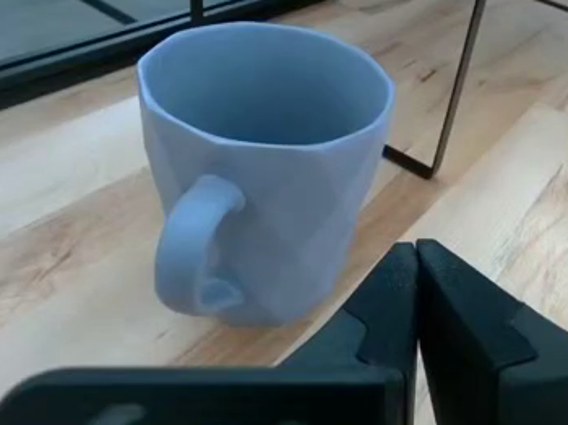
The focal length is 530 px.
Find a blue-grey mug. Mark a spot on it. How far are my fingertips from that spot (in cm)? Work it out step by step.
Where the fingertips would meet: at (412, 264), depth ≈ 11.0 cm
Blue-grey mug: at (263, 167), depth ≈ 15.3 cm
Forward = object depth - fingertip depth = 15.3 - 11.0 = 4.3 cm
Right of the fingertips ≈ -3.9 cm
Down from the fingertips ≈ -2.1 cm
Straight-line distance = √(forward² + right² + down²) = √(4.3² + (-3.9)² + (-2.1)²) = 6.2 cm
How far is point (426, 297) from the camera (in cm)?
8.7
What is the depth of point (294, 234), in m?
0.175
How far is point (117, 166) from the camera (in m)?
0.281
